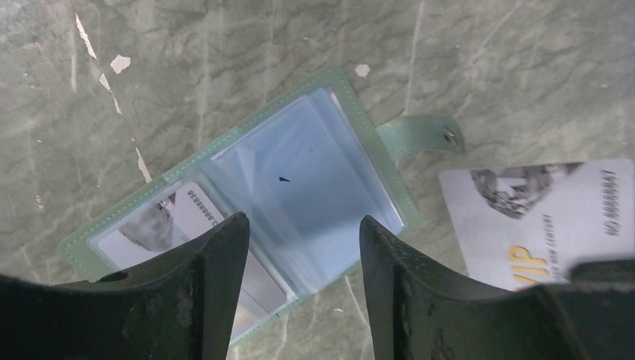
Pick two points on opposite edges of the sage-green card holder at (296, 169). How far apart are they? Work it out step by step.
Actual size: about 10.0 cm
Opposite edges: (223, 135), (323, 287)
Size in the image = sqrt((323 - 223)^2 + (287 - 135)^2) = 182 px
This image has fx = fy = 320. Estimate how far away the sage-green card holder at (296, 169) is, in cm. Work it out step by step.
Distance from the camera = focal length * actual size / size in the image = 320 * 10.0 / 182 = 17.6 cm
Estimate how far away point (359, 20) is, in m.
0.159
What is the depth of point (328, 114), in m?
0.165
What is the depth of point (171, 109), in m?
0.151
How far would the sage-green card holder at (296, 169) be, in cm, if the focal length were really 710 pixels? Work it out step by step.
Distance from the camera = focal length * actual size / size in the image = 710 * 10.0 / 182 = 39.0 cm
